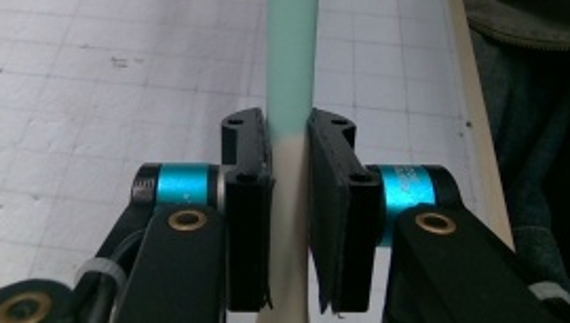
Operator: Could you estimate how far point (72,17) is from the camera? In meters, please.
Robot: 0.221
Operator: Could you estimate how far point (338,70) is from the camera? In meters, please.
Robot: 0.219
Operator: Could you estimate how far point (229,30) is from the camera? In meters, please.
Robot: 0.225
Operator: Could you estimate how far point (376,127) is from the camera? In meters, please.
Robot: 0.205
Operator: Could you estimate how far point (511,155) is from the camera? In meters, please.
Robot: 0.327
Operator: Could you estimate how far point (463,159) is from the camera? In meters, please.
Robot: 0.202
